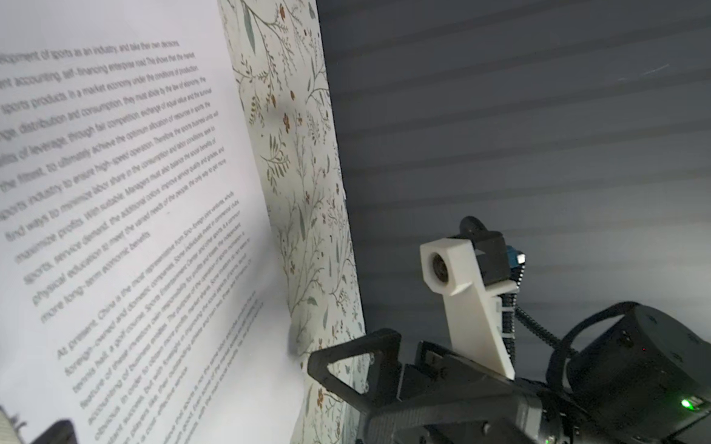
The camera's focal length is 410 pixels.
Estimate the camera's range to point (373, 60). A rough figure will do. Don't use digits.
Sixty-two centimetres.
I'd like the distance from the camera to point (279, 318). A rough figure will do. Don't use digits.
Thirty-one centimetres.
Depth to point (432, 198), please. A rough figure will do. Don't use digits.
Sixty-six centimetres.
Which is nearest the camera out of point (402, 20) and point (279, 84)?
Point (279, 84).
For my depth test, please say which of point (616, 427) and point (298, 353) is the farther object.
Point (298, 353).
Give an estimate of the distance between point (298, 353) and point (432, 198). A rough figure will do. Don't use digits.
Thirty-eight centimetres.
